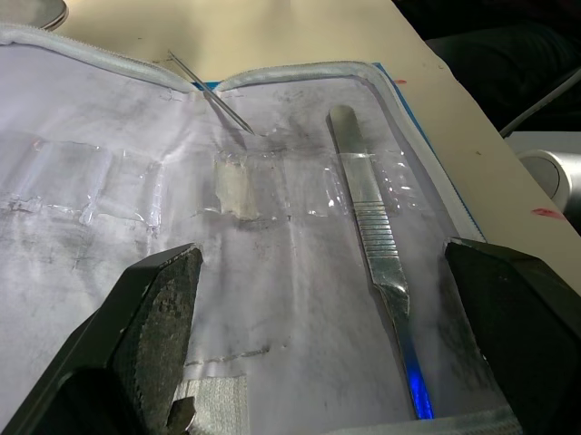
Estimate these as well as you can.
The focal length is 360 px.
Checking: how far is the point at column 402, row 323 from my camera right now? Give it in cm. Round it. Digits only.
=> 9
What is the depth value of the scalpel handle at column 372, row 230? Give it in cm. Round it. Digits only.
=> 11
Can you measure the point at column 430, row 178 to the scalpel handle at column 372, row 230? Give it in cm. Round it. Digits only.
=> 3
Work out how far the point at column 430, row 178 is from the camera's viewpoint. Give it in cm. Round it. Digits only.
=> 13
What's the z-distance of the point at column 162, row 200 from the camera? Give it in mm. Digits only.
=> 114
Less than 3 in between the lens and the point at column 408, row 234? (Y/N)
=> N.
